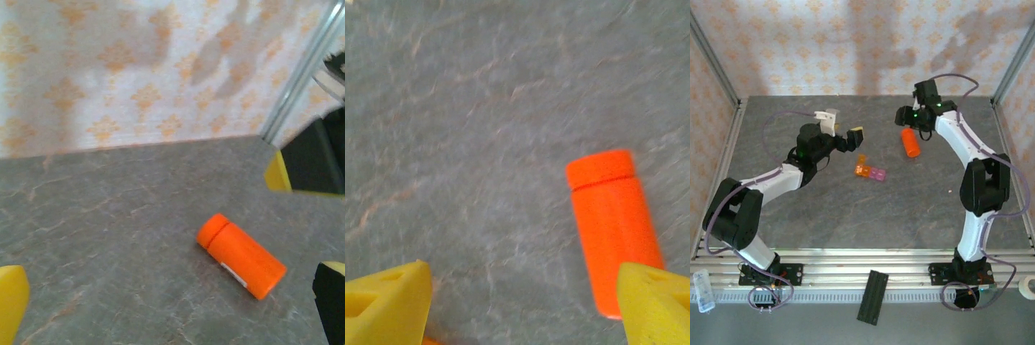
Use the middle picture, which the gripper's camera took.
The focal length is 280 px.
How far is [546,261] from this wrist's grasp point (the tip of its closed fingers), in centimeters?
16.0

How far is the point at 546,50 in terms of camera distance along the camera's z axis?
0.878 feet

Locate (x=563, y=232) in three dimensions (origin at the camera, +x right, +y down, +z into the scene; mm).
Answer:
(40, 52, 244)

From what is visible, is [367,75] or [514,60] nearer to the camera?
[514,60]

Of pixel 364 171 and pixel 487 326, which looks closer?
pixel 487 326

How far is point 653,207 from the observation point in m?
0.223

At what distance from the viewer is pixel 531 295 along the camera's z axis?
0.247 meters

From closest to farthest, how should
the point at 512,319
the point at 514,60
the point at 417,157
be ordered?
the point at 512,319 < the point at 514,60 < the point at 417,157

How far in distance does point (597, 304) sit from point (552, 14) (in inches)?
10.19

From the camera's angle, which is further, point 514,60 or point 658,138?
point 514,60

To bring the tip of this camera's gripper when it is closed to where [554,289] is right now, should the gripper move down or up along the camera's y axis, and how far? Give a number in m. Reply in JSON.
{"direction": "down", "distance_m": 0.067}

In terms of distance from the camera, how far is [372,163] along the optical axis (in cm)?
32.1

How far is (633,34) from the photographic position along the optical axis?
0.243 meters

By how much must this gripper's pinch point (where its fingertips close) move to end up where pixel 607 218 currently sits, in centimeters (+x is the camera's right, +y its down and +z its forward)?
(5.8, -0.4, 9.4)

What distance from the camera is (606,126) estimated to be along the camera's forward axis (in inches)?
9.52

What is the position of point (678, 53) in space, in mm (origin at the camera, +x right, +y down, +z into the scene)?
(134, -100, 229)

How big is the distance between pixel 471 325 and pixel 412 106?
9.17 inches

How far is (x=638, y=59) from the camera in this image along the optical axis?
0.785ft

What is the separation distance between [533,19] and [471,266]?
0.815ft

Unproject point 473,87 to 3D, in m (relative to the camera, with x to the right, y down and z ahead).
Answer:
(-0.045, -0.087, 0.289)

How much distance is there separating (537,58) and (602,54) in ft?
0.199

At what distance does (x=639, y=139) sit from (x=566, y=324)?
0.546 feet

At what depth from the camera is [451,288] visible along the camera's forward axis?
0.893ft

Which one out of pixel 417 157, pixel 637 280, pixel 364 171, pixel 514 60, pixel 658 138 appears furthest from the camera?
pixel 364 171

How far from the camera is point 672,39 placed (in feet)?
0.761

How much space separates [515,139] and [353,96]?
0.721 feet

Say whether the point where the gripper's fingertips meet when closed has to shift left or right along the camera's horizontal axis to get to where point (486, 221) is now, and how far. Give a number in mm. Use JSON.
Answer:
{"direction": "left", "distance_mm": 32}
